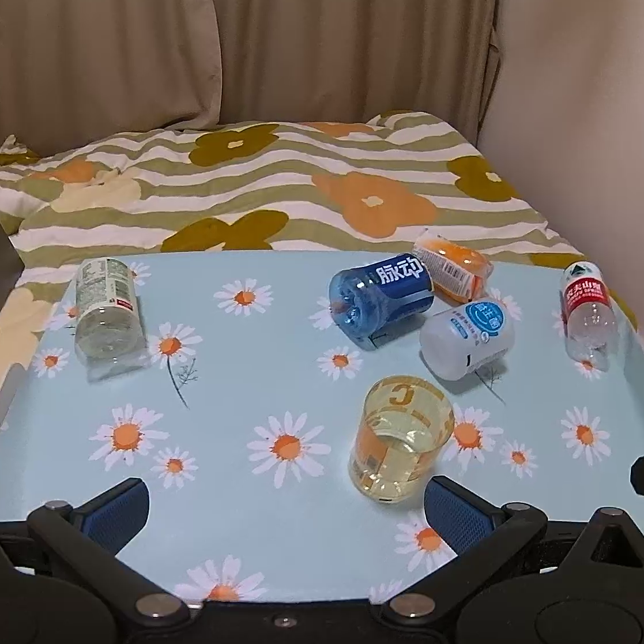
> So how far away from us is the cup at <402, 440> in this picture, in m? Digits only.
0.260
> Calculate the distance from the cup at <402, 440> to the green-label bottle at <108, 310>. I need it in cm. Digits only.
26.4
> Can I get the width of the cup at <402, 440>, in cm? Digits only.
5.5
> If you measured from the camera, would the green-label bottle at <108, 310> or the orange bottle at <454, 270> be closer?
green-label bottle
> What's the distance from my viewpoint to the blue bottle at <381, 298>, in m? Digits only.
0.369
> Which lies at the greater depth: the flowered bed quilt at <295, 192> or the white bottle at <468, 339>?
flowered bed quilt
